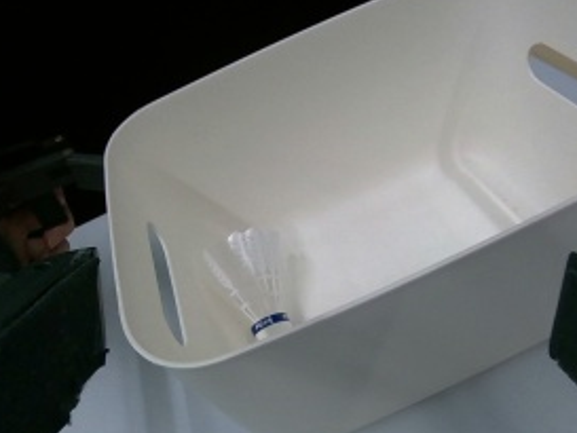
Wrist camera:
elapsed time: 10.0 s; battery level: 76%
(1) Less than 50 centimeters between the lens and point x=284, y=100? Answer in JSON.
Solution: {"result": true}
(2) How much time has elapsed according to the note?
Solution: 10.0 s
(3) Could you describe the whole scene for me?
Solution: A white plastic bin with rounded corners and cut-out handles sits on a pale surface, with a white shuttlecock inside it near one end. Dark green, rough-edged gripper parts show at the left and right edges, and the background at the top left is black.
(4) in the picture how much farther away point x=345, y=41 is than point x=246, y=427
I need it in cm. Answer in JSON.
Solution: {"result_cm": 7.3}
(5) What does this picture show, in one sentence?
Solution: It shows a white shuttlecock with a blue band lying inside a white plastic bin, with dark gripper parts at the edges of the view.
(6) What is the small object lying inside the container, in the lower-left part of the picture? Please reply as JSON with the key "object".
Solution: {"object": "shuttlecock"}
